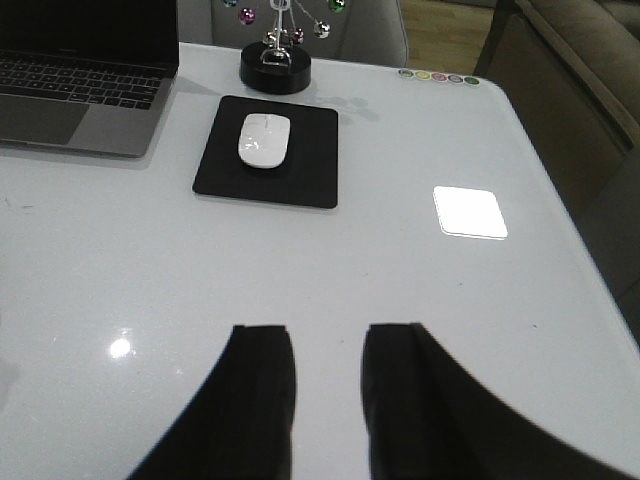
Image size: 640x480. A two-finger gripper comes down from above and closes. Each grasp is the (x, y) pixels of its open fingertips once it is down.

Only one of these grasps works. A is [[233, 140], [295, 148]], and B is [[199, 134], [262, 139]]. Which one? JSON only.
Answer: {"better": "A", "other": "finger_hits_object"}

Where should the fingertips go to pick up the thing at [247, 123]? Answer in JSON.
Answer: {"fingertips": [[232, 142], [295, 151]]}

